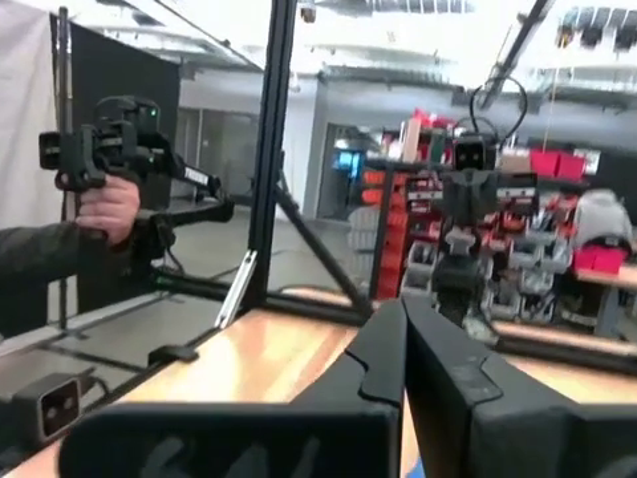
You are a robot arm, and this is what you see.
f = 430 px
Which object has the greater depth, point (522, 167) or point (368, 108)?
point (368, 108)
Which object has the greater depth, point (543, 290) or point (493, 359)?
point (543, 290)
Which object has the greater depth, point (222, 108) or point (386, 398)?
point (222, 108)
